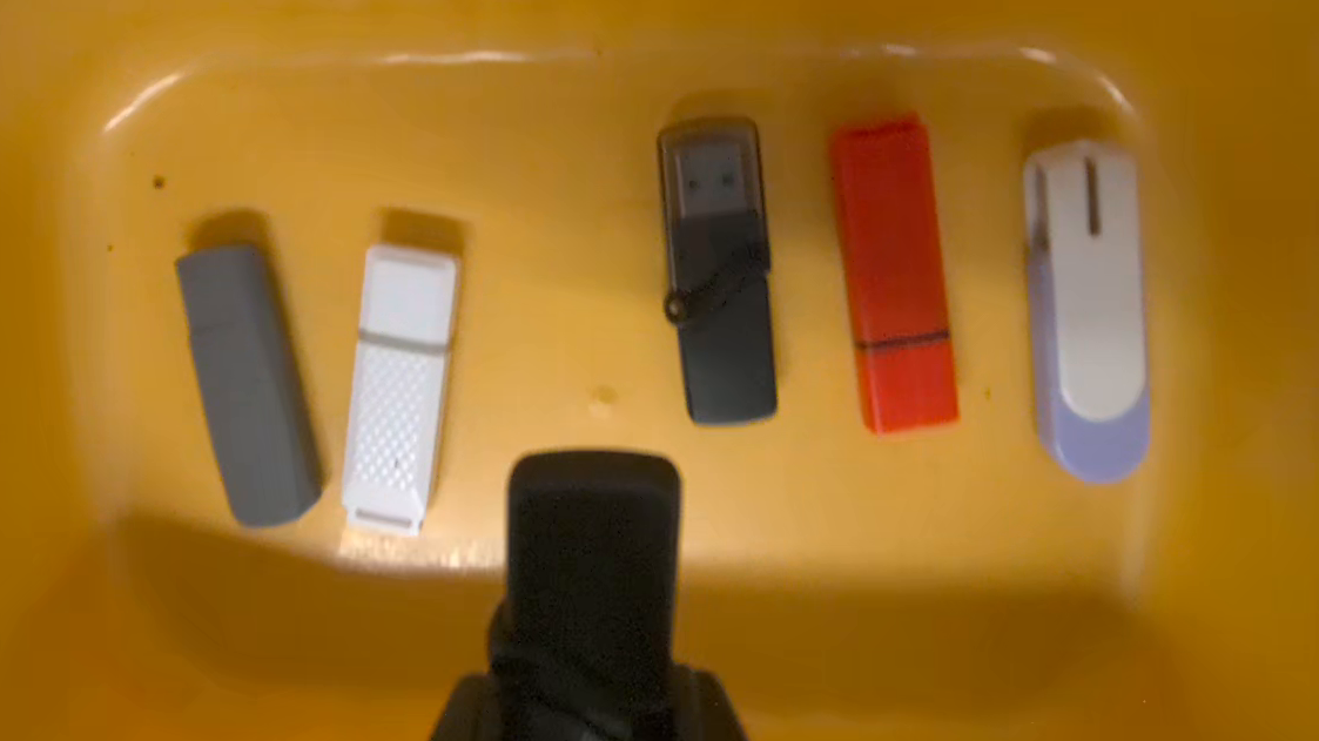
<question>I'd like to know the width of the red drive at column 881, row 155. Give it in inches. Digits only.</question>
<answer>0.7</answer>
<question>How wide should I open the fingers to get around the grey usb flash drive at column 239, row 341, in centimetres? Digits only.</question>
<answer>2.0</answer>
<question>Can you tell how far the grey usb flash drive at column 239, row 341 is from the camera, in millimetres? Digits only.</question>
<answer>161</answer>
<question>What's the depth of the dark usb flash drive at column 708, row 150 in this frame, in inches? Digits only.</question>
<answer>5.8</answer>
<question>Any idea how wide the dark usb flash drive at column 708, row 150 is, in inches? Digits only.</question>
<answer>0.7</answer>
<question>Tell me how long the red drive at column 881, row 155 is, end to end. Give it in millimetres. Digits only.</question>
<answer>55</answer>
